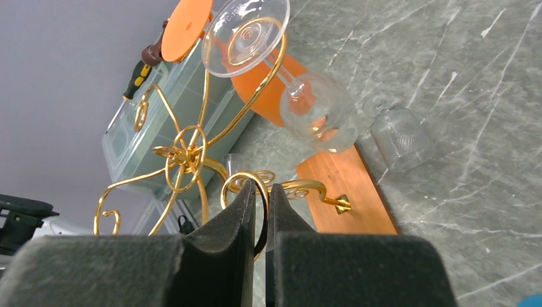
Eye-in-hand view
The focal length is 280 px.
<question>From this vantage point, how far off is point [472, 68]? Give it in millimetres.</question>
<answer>About 408 millimetres from the camera.</answer>
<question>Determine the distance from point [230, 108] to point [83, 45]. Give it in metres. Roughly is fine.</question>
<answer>0.33 metres or so.</answer>
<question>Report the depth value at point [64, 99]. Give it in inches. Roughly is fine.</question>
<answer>It's roughly 24 inches from the lens.</answer>
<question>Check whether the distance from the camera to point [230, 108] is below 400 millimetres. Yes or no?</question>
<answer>no</answer>
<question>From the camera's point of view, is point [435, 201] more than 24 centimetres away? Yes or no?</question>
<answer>yes</answer>
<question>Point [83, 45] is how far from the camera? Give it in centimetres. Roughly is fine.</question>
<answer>About 57 centimetres.</answer>
